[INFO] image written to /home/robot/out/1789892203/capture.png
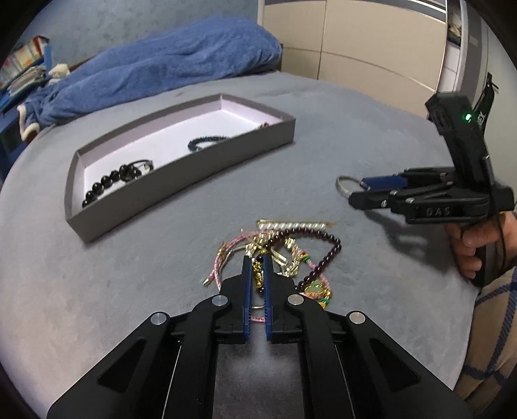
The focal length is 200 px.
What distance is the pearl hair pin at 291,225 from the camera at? Depth: 16.0 cm.
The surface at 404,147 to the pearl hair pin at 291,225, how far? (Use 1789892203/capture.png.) I get 34.4 cm.
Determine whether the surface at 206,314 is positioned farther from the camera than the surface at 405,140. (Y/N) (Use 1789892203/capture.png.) N
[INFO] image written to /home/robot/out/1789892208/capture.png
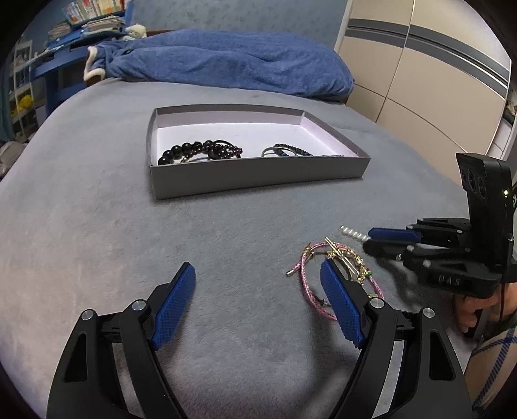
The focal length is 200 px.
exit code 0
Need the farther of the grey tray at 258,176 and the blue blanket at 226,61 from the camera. The farther one is the blue blanket.
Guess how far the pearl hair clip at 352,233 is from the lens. Somewhere near 18.3 cm.
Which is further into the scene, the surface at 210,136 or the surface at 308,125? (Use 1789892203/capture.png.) That would be the surface at 308,125.
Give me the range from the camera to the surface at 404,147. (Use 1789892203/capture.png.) I'd estimate 31.2 cm.
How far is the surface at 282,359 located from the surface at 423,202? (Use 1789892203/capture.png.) Just about 14.1 cm.
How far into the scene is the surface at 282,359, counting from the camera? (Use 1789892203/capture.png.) The depth is 9.1 cm.
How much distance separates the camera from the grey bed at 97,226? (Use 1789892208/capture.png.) It's about 12.6 cm away.
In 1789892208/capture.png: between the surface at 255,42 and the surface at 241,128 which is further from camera The surface at 255,42 is farther.
